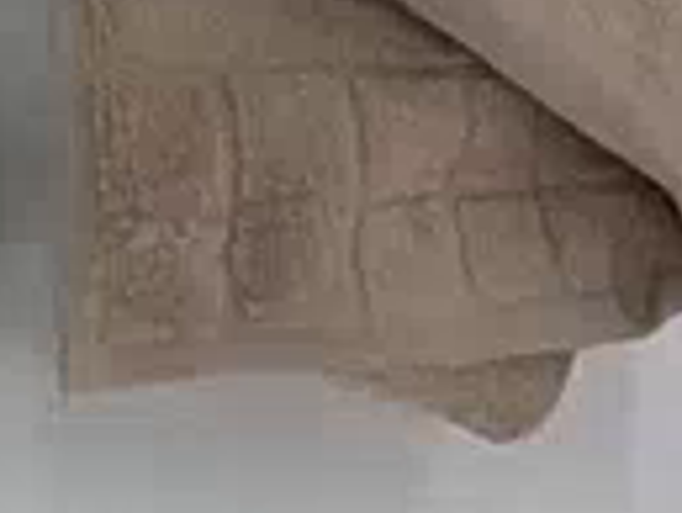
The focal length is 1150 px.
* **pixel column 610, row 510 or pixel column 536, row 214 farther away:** Pixel column 610, row 510
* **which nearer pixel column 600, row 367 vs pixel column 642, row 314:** Pixel column 642, row 314
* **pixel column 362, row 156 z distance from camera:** 26.6 cm
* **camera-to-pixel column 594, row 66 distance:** 26.6 cm
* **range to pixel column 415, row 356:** 26.8 cm
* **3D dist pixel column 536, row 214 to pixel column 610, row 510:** 10.1 cm
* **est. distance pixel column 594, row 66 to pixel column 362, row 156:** 5.8 cm
